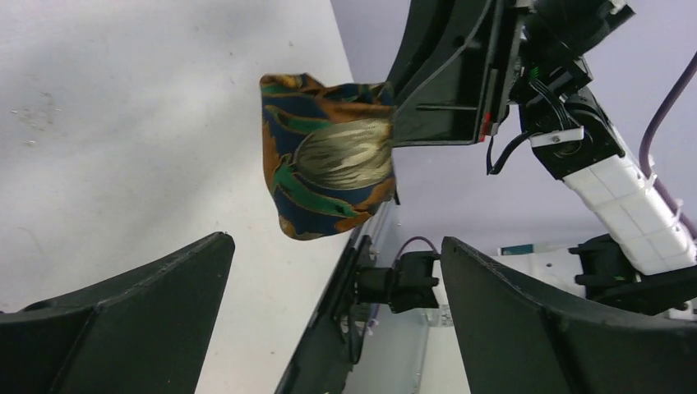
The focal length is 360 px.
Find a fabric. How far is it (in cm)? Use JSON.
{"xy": [325, 123], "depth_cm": 14.3}
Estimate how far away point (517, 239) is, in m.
0.822
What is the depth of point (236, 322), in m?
0.360
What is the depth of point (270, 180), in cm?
16.2
